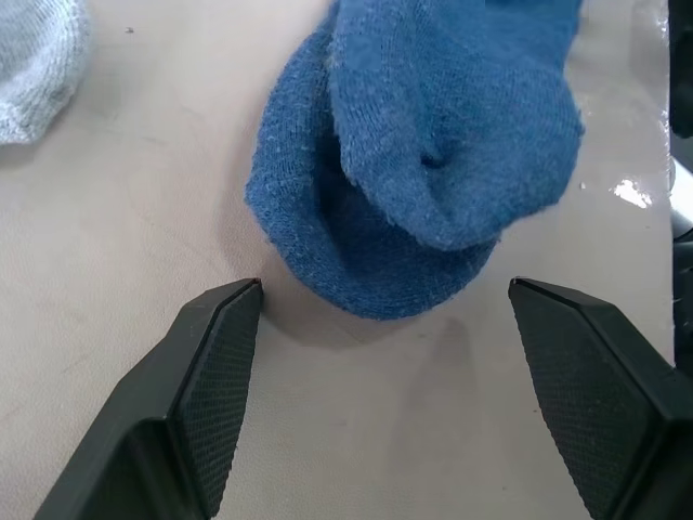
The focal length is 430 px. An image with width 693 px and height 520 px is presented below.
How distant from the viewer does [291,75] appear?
0.325 ft

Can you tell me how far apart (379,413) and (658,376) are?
5.4 centimetres

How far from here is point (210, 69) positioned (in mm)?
120

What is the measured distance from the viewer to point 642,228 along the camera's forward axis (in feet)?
0.451

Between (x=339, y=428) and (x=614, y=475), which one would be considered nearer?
(x=614, y=475)

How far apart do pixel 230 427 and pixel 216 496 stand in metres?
0.012

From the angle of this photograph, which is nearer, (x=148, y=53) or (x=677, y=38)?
(x=148, y=53)

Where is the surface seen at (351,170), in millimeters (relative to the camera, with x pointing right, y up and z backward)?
(1, 17, -82)

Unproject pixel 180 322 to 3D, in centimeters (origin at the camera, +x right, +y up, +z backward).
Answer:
(-3.1, -1.1, -8.0)

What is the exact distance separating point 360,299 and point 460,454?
0.043 m

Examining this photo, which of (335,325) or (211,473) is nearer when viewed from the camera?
(211,473)

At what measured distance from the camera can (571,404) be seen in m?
0.076

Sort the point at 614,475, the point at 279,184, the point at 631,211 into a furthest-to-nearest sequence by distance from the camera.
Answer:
the point at 631,211, the point at 279,184, the point at 614,475

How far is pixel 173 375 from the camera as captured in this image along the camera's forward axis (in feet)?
0.206

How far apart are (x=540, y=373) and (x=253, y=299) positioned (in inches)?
2.49

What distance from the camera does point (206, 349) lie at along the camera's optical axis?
69 mm

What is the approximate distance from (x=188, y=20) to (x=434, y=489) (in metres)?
0.139

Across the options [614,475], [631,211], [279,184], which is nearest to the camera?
[614,475]

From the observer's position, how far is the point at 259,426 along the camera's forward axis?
8.8cm

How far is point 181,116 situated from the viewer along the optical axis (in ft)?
0.370

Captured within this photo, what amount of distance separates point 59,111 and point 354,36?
0.076 metres

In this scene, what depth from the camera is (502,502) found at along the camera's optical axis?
93 mm

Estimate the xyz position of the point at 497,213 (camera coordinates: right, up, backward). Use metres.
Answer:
(0.030, 0.009, -0.085)
